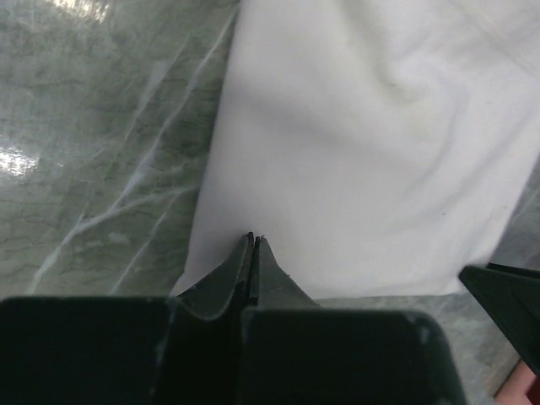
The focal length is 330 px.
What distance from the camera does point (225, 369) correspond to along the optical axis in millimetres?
59

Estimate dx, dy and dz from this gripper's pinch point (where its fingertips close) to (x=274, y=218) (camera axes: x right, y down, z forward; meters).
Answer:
(0.009, -0.011, 0.019)

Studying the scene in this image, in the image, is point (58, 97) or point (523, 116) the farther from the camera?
point (523, 116)

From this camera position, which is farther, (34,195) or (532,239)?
(532,239)

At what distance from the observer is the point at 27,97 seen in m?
0.114

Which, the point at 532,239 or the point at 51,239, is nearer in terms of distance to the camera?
the point at 51,239

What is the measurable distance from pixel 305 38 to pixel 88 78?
0.089m

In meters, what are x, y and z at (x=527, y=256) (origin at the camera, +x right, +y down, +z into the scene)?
(0.267, 0.054, 0.336)

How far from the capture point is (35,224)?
130 mm

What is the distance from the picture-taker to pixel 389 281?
0.712ft

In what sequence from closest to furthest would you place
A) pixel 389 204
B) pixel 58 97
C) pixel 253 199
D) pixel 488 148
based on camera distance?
pixel 58 97
pixel 253 199
pixel 389 204
pixel 488 148

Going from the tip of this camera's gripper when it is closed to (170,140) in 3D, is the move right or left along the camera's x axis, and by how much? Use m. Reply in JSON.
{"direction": "left", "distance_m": 0.036}

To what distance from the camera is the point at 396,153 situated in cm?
18.1

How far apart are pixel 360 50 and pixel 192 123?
0.273 ft

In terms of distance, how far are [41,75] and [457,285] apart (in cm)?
29.6

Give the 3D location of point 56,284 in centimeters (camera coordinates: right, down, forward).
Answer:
(-9.2, 3.5, 14.2)

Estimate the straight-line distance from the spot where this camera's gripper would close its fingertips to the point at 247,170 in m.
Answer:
0.034

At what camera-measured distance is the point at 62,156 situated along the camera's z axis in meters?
0.125

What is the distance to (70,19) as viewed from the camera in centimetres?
11.2

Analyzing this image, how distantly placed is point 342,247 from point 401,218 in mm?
43

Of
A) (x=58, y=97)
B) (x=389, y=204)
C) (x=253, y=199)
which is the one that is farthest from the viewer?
(x=389, y=204)

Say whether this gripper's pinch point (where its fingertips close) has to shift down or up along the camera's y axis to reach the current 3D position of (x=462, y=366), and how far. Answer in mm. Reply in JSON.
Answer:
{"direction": "down", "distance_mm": 164}

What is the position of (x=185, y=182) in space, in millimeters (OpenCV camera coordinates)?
(-38, -10, 150)

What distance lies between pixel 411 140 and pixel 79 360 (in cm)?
18.6

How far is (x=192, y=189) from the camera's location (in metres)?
0.153

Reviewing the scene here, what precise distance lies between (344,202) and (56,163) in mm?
135

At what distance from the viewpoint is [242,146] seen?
15.0 centimetres
